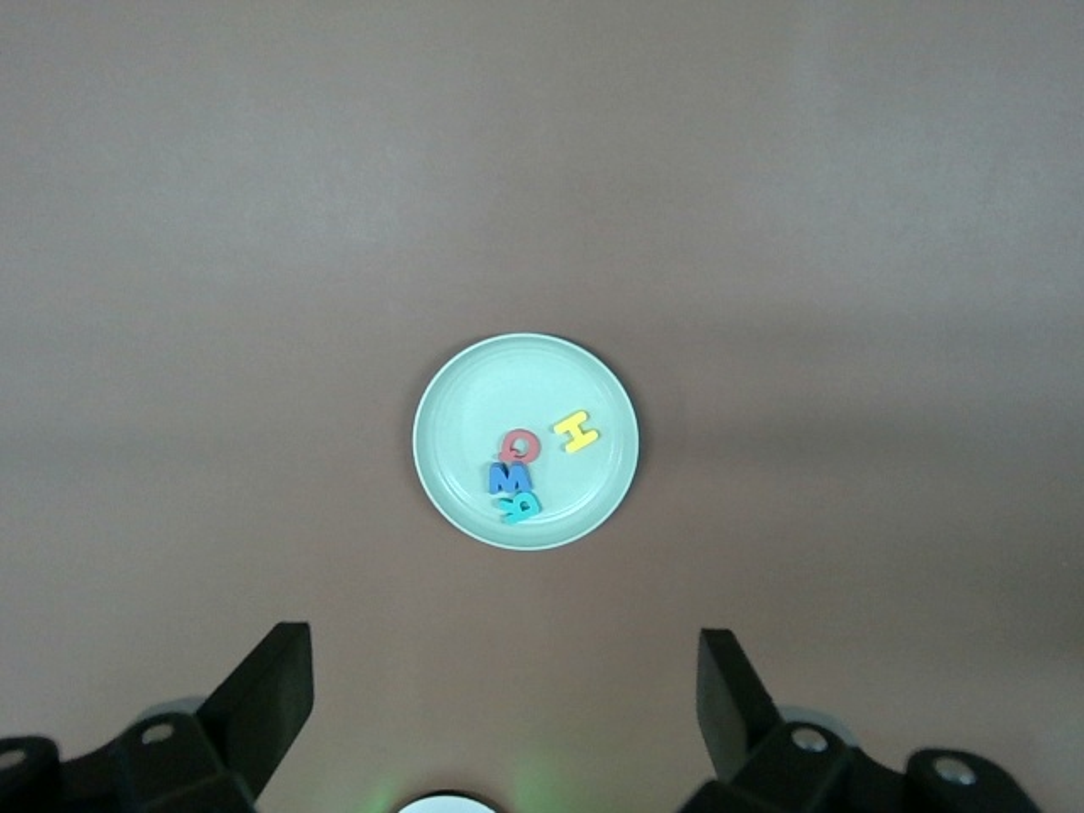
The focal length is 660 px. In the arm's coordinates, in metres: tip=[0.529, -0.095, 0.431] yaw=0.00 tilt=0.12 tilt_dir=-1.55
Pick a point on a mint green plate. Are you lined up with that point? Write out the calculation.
Mint green plate: pixel (510, 381)
Going straight down, the gripper lands at: (534, 383)
Error right in the image ≈ -0.021 m
Error up in the image ≈ 0.002 m
Image right, in the arm's axes = (cos(yaw), sin(yaw)) = (cos(0.00), sin(0.00)) = (1.000, 0.000)
Image up, in the arm's axes = (-sin(yaw), cos(yaw)) = (0.000, 1.000)
Move = error right × image right + error up × image up = -0.021 × (1.000, 0.000) + 0.002 × (0.000, 1.000) = (-0.021, 0.002) m
Target = tip + move = (0.529, -0.095) + (-0.021, 0.002) = (0.508, -0.093) m
Length of the move = √((-0.021)² + 0.002²) = 0.021 m
Lined up (within 0.02 m)? 0.021 ≥ 0.02, so no
